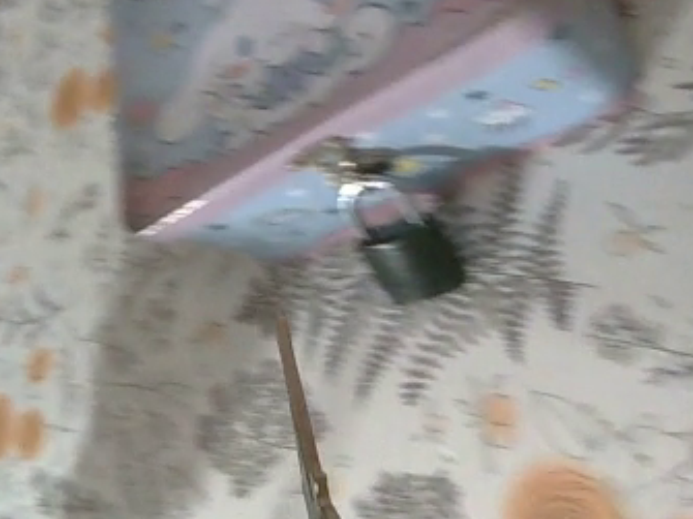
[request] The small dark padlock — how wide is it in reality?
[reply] About 27 mm
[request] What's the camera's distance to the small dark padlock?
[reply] About 272 mm
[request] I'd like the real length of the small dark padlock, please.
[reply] About 47 mm
